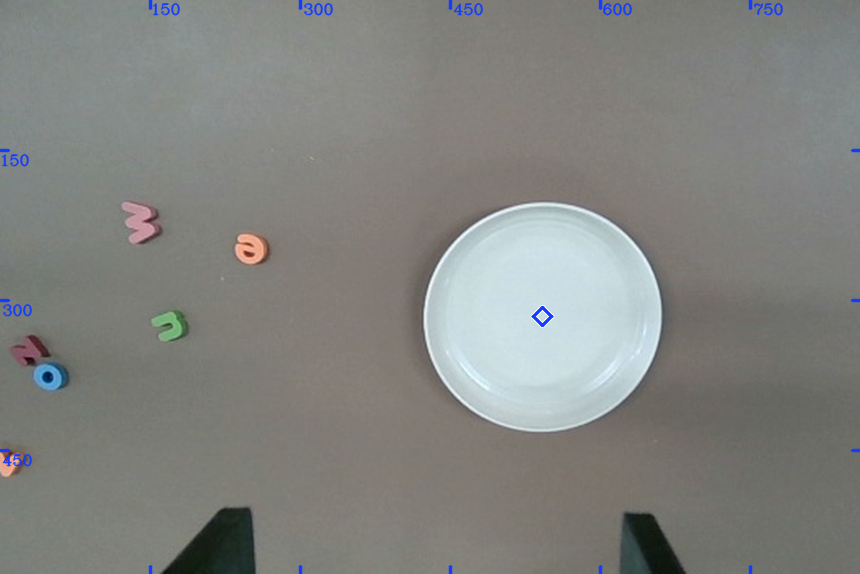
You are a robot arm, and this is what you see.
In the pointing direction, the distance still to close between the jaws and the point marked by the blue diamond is 38.1cm.
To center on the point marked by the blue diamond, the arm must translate right.
